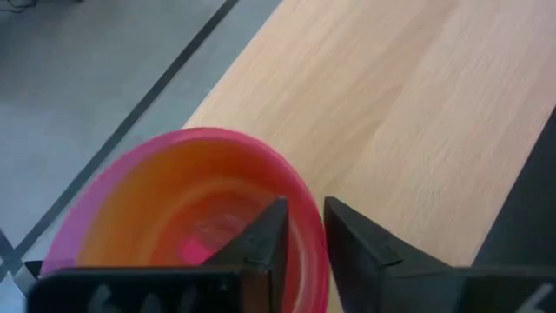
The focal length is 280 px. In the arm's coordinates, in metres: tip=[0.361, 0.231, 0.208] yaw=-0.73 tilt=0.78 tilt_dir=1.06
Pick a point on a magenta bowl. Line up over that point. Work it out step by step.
Magenta bowl: at (104, 200)
Going straight down, the gripper lands at: (306, 208)
Gap right in the image ≈ -0.085 m
Gap up in the image ≈ 0.005 m
Image right, in the arm's axes = (cos(yaw), sin(yaw)) = (cos(-0.73), sin(-0.73)) = (0.745, -0.667)
Image up, in the arm's axes = (-sin(yaw), cos(yaw)) = (0.667, 0.745)
Move = gap right · image right + gap up · image up = -0.085 · (0.745, -0.667) + 0.005 · (0.667, 0.745) = (-0.060, 0.060) m
New position = tip + move = (0.361, 0.231) + (-0.060, 0.060) = (0.301, 0.291) m
Length of the move = √((-0.060)² + 0.060²) = 0.085 m
Lined up before the move (within 0.02 m)? 0.085 ≥ 0.02, so no
